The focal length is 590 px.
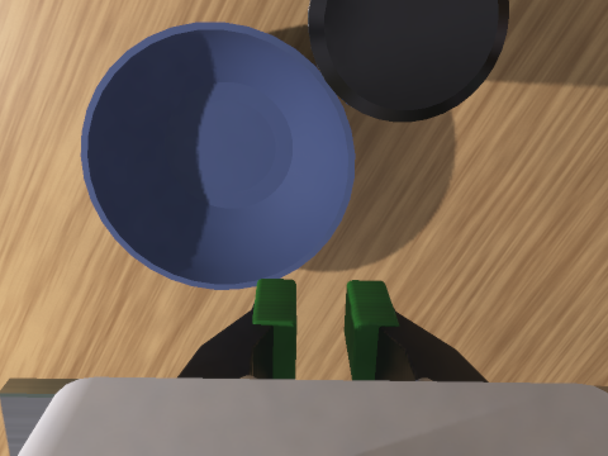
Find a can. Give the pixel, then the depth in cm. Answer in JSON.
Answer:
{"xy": [405, 52], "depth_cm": 15.5}

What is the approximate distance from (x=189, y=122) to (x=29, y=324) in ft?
0.51

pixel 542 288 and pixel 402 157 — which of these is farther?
pixel 542 288

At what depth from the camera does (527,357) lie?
0.34 m

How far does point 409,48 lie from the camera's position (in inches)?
6.09

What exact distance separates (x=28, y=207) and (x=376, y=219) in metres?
0.19

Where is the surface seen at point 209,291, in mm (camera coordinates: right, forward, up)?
(-53, 329, -36)

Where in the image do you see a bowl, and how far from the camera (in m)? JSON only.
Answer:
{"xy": [217, 155], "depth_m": 0.298}

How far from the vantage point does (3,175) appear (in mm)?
306

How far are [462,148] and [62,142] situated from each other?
20.4 centimetres

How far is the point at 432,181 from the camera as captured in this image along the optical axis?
0.31 m

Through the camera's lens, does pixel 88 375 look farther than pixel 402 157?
Yes

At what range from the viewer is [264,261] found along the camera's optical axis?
289 millimetres

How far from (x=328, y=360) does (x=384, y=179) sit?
0.371 feet

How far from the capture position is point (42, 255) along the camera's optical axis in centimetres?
32.2

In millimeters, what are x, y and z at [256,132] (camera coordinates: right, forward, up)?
(-24, 293, 48)

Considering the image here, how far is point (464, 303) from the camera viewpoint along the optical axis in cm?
33.1

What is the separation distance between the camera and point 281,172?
0.985 ft
